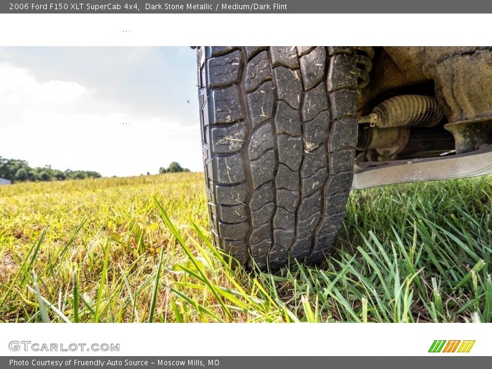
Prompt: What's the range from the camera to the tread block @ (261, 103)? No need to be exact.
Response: 0.47m

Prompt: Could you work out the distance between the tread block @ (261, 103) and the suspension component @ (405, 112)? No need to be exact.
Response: 0.38m

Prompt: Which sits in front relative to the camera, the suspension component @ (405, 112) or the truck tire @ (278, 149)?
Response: the truck tire

